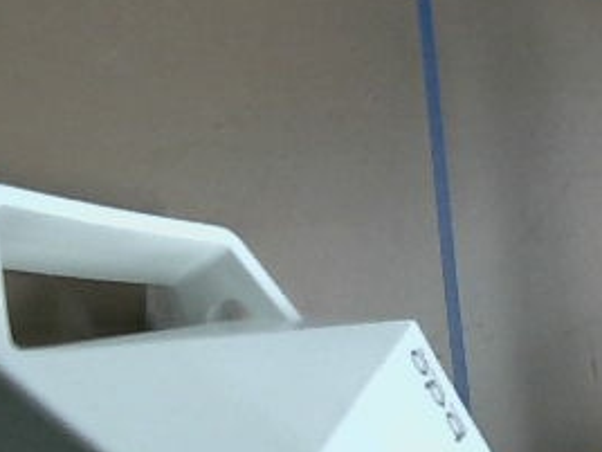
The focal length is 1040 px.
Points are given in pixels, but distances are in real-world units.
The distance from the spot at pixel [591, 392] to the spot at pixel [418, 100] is 0.193m.
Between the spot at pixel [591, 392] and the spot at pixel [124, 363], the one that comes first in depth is the spot at pixel [124, 363].
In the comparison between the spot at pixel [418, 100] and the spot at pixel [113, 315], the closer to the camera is the spot at pixel [113, 315].
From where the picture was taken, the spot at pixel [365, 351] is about 0.190m away.
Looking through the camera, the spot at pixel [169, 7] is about 0.238m away.
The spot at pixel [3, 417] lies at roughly 0.140m from the camera.
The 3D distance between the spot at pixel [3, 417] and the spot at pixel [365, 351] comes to 0.072m.
